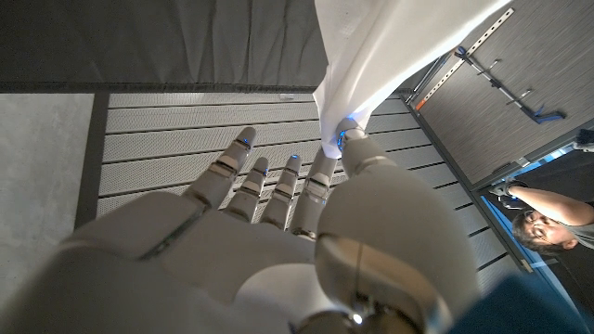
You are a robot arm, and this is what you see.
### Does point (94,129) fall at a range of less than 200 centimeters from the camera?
Yep

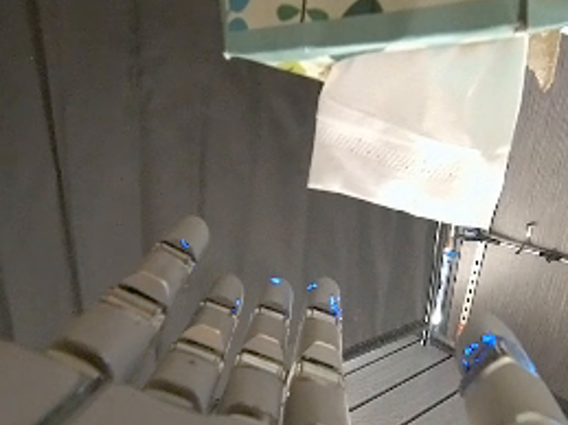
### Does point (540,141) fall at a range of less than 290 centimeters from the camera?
Yep

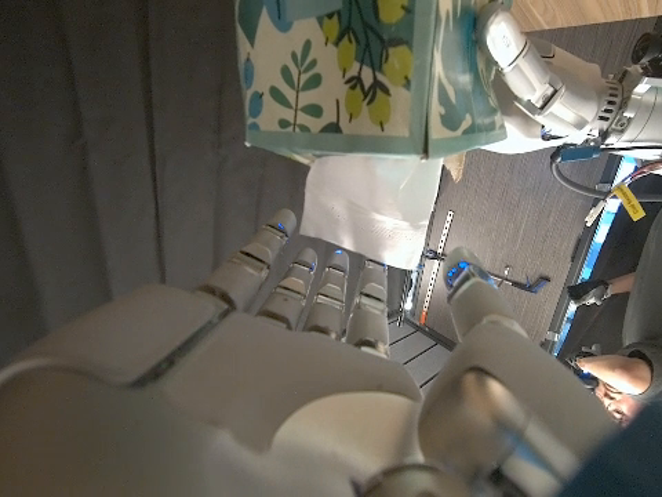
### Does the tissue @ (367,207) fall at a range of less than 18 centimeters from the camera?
Yep

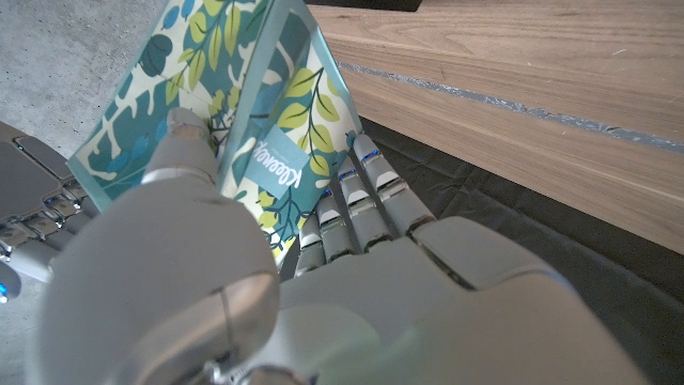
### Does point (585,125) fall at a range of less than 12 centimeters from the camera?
Nope

